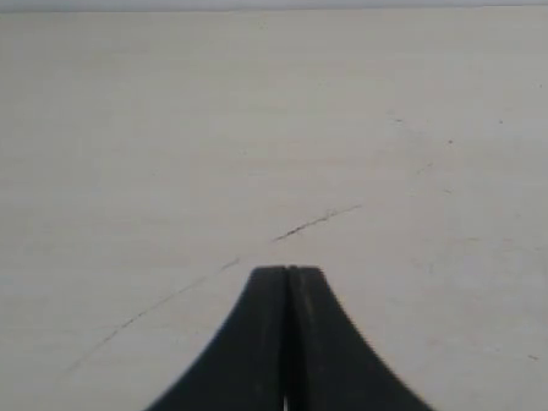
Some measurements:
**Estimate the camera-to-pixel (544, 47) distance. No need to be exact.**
Pixel (544, 47) sits about 0.56m away.

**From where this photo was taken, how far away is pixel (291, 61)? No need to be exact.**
Close to 0.56m.

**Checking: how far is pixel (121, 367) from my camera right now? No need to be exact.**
Pixel (121, 367) sits about 0.31m away.

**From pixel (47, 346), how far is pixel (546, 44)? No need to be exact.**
I get 0.50m.

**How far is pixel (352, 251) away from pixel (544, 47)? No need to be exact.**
0.34m or so.

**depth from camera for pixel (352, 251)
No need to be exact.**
Somewhere near 0.37m.

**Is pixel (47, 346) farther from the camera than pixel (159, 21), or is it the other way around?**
The more distant is pixel (159, 21).

